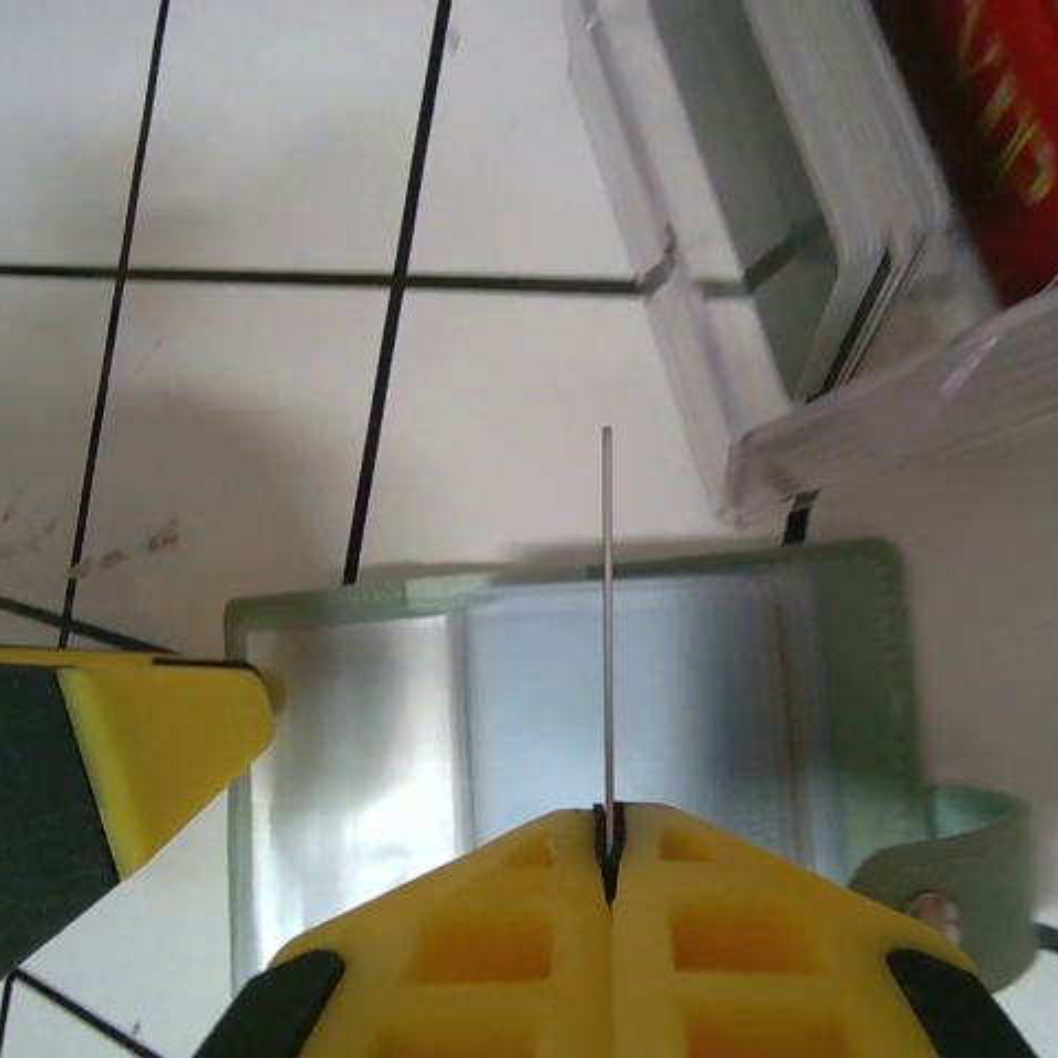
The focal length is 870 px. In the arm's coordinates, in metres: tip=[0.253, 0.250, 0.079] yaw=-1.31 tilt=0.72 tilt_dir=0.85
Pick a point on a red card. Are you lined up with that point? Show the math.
Red card: pixel (1034, 111)
Spot straight below the gripper: (774, 774)
Offset right in the image ≈ 0.046 m
Offset up in the image ≈ 0.086 m
Image right, in the arm's axes = (cos(yaw), sin(yaw)) = (cos(-1.31), sin(-1.31)) = (0.258, -0.966)
Image up, in the arm's axes = (-sin(yaw), cos(yaw)) = (0.966, 0.258)
Move = offset right × image right + offset up × image up = 0.046 × (0.258, -0.966) + 0.086 × (0.966, 0.258) = (0.095, -0.022) m
New position = tip + move = (0.253, 0.250) + (0.095, -0.022) = (0.348, 0.228) m
Length of the move = √(0.095² + (-0.022)²) = 0.098 m
Lined up (within 0.02 m)? 0.098 ≥ 0.02, so no
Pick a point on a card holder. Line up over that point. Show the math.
Card holder: pixel (726, 684)
Spot straight below the gripper: (774, 774)
Offset right in the image ≈ -0.009 m
Offset up in the image ≈ 0.016 m
Image right, in the arm's axes = (cos(yaw), sin(yaw)) = (cos(-1.31), sin(-1.31)) = (0.258, -0.966)
Image up, in the arm's axes = (-sin(yaw), cos(yaw)) = (0.966, 0.258)
Move = offset right × image right + offset up × image up = -0.009 × (0.258, -0.966) + 0.016 × (0.966, 0.258) = (0.013, 0.013) m
New position = tip + move = (0.253, 0.250) + (0.013, 0.013) = (0.266, 0.263) m
Length of the move = √(0.013² + 0.013²) = 0.018 m
Lined up before moving (within 0.02 m)? 0.018 < 0.02, so yes
